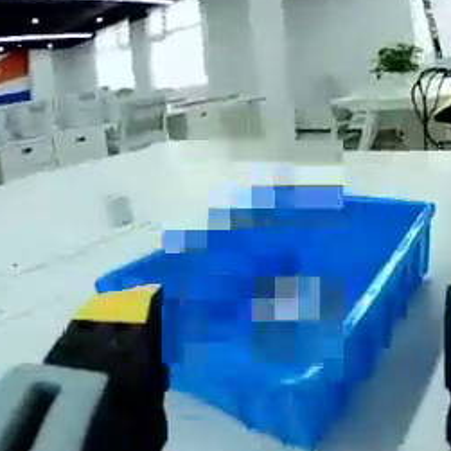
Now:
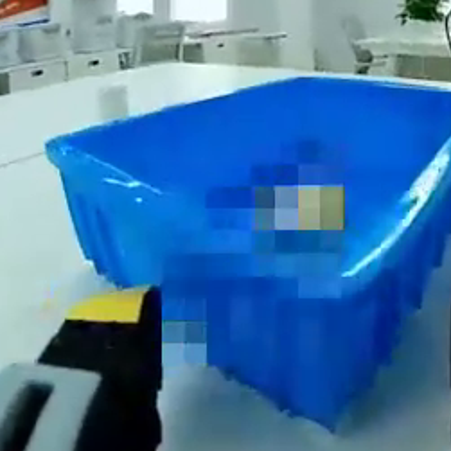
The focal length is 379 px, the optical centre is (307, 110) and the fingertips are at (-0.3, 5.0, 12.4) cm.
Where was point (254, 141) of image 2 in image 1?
[243, 259]
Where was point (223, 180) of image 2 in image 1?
[218, 293]
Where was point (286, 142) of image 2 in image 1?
[270, 257]
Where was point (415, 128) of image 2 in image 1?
[381, 230]
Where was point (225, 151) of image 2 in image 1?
[219, 270]
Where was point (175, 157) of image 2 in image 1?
[177, 276]
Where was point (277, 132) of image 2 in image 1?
[262, 250]
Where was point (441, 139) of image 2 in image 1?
[395, 241]
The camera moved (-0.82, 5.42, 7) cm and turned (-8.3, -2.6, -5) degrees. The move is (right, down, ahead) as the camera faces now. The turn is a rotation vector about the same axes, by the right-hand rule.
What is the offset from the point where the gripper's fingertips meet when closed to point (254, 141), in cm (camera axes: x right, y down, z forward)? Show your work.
Match in image 1: (243, 259)
Lens distortion: too large to triangulate
Depth ≈ 27.7 cm
Right of the camera = (x - centre x) · depth / focal length = (254 - 307) · 27.7 / 379 = -3.9 cm
Down from the camera = (y - centre y) · depth / focal length = (141 - 110) · 27.7 / 379 = 2.3 cm
Offset = (right, down, depth) - fingertips = (-3.9, 2.3, 27.7) - (-0.3, 5.0, 12.4) = (-3.6, -2.7, 15.3) cm
Between the fingers? no
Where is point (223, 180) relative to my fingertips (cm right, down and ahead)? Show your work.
Match in image 1: (218, 293)
Lens distortion: too large to triangulate
Depth ≈ 25.0 cm
Right of the camera ≈ -5.7 cm
Down from the camera ≈ 4.8 cm
Offset = (right, down, depth) - fingertips = (-5.7, 4.8, 25.0) - (-0.3, 5.0, 12.4) = (-5.4, -0.2, 12.6) cm
Between the fingers? no
